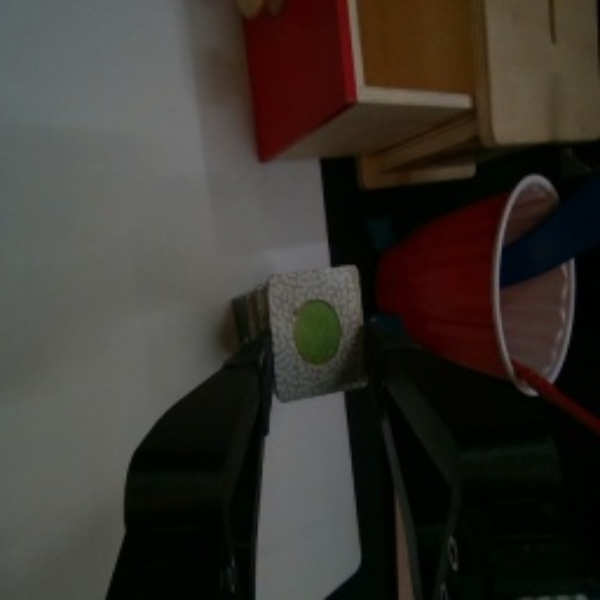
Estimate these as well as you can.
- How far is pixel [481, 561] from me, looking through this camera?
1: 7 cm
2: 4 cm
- 1
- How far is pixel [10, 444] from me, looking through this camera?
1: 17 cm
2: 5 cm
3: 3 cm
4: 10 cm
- 1
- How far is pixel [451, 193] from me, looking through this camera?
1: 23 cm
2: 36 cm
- 2
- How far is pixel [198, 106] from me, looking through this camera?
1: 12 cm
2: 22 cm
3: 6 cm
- 2
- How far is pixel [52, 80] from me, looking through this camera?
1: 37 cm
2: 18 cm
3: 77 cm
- 2
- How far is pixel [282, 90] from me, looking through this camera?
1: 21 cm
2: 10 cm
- 1
